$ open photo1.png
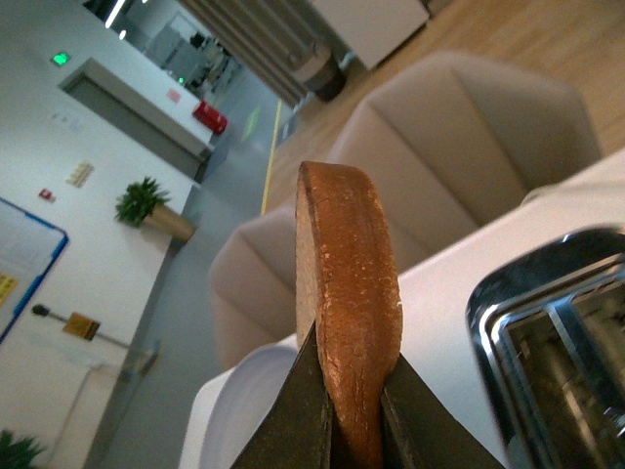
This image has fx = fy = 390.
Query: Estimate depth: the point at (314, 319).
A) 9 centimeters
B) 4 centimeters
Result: A
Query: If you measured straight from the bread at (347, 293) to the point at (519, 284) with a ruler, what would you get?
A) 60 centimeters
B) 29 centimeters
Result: B
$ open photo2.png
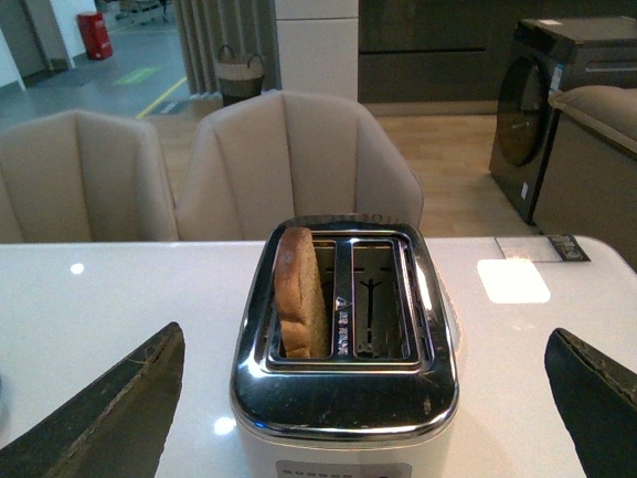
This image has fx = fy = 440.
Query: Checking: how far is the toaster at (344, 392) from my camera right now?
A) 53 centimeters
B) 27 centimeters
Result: B
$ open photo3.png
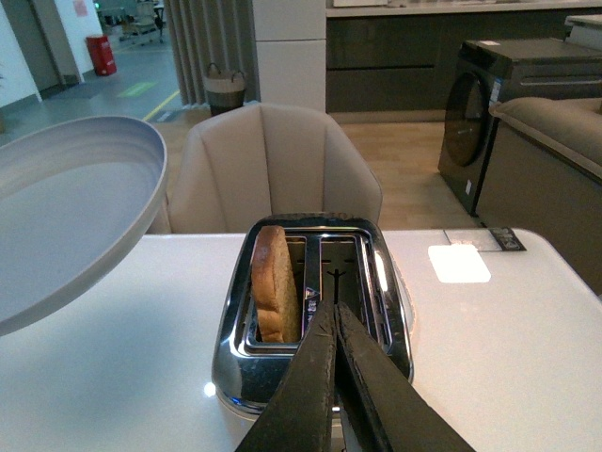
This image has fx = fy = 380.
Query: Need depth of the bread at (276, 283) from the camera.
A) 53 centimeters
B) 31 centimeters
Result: B
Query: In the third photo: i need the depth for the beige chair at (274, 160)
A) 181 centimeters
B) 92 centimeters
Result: B
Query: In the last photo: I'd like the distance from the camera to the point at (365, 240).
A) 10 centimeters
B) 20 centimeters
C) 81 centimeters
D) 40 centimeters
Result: D
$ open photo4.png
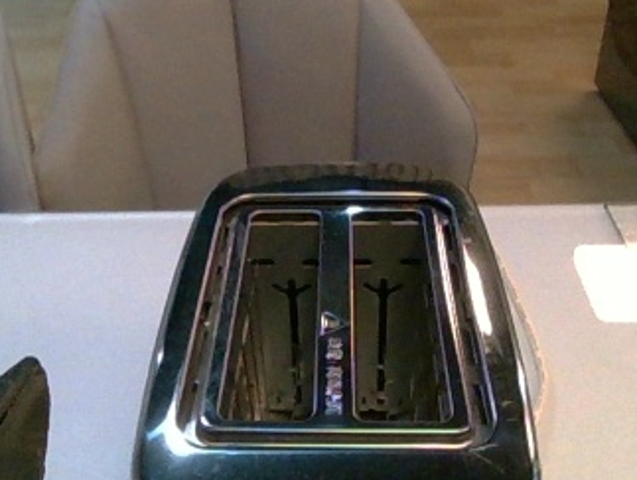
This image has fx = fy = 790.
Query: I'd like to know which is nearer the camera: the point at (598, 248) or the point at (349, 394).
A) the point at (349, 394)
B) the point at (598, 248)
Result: A
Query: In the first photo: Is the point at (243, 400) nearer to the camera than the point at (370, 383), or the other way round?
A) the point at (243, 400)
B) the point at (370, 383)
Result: B
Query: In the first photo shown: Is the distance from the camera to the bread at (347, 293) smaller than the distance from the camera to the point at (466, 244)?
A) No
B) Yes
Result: B
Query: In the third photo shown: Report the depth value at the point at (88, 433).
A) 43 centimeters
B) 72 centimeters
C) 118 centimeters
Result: A
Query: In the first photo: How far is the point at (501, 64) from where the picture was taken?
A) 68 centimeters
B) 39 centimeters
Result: A
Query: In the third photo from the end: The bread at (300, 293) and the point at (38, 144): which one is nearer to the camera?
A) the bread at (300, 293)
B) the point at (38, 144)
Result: A
